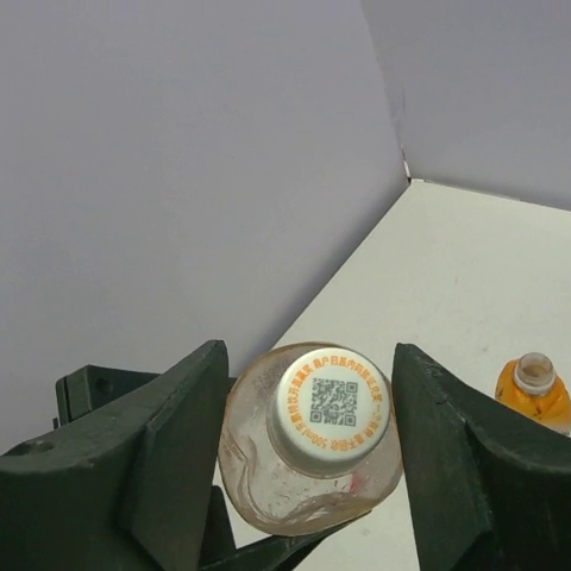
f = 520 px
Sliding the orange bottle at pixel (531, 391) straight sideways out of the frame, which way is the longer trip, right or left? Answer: Left
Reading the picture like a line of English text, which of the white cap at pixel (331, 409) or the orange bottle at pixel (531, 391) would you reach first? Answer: The white cap
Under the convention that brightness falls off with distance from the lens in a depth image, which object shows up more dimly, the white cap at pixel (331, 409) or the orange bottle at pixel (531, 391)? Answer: The orange bottle
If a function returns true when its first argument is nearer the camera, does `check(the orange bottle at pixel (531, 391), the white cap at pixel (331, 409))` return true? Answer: No
